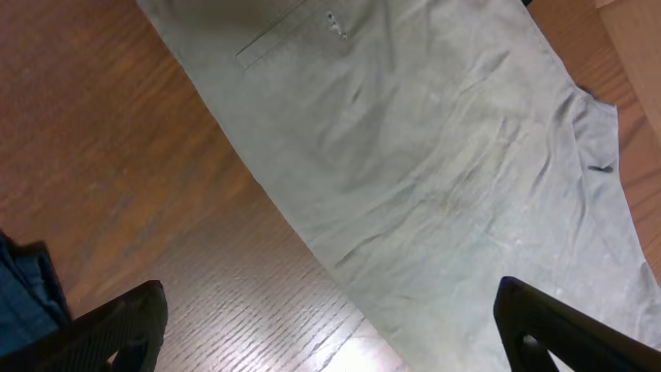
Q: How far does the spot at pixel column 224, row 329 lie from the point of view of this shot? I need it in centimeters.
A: 26.4 centimeters.
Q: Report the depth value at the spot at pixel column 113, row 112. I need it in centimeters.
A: 23.5 centimeters.
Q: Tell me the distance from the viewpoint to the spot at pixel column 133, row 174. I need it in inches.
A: 9.5 inches.
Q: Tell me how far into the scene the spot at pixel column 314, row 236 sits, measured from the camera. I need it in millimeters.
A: 268 millimeters.
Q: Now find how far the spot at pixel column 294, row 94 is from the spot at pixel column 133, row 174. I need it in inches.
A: 5.1 inches.
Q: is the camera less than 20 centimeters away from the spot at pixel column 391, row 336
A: No.
